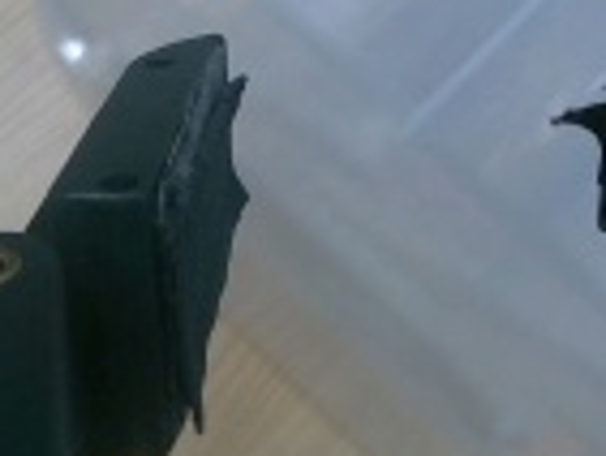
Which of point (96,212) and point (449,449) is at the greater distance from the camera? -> point (449,449)
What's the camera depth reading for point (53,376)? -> 6.5 centimetres
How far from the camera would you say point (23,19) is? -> 30.9 centimetres
